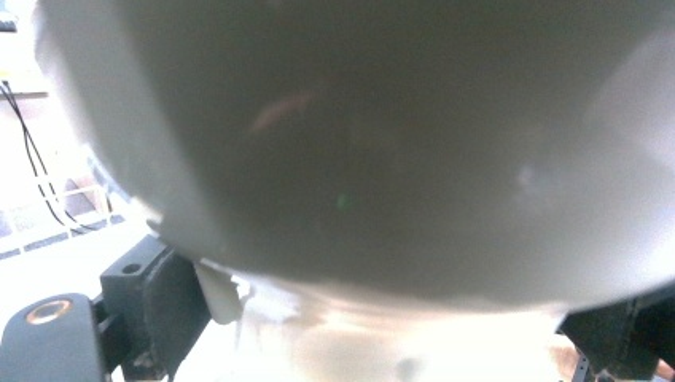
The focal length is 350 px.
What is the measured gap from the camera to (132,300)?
0.211 feet
